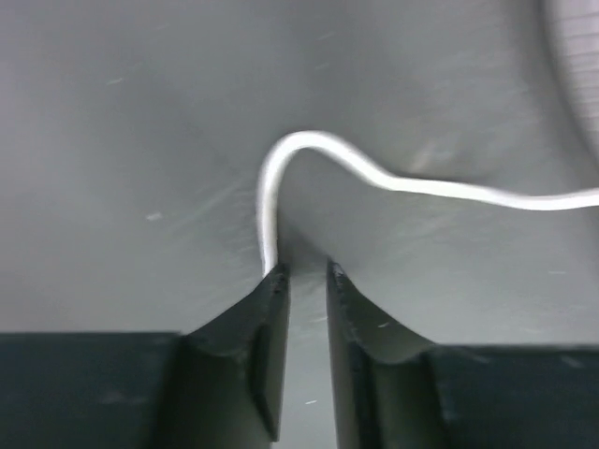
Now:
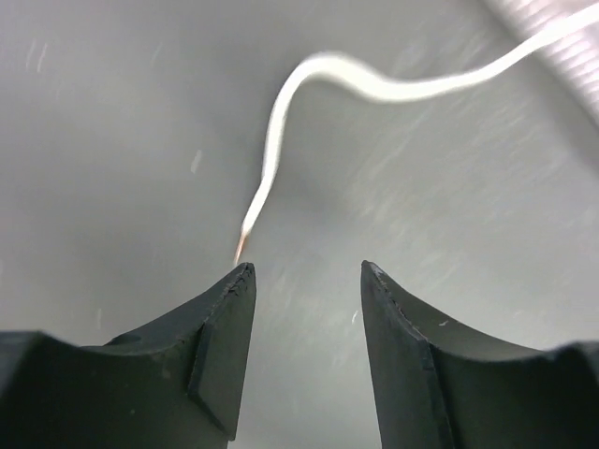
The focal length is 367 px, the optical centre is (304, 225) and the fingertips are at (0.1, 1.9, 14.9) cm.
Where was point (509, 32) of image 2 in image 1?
[588, 146]
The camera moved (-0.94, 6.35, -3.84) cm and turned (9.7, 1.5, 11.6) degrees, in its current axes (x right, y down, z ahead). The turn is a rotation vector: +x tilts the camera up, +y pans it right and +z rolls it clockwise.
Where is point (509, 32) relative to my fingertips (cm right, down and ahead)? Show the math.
Match in image 1: (588, 146)
Lens distortion: small
Corrected for the turn = (588, 146) rotated by (-9.7, -1.5, -11.6) degrees = (550, 159)
Shift in y = 159 − 32 = 127 px
Pixels from centre = 159 − 225 = -66 px
Depth = (focal length × move down − pixels from centre × move ahead) / shift = (367 × 6.35 − (-66) × (-3.84)) / 127 = (2330.45 − 253.44) / 127 = 2077.01 / 127 = 16.4 cm
Right of the camera ≈ 9.3 cm
Down from the camera ≈ -8.8 cm
Offset = (right, down, depth) − fingertips = (9.3, -8.8, 16.4) − (0.1, 1.9, 14.9) = (9.2, -10.7, 1.5) cm
Between the fingers? no
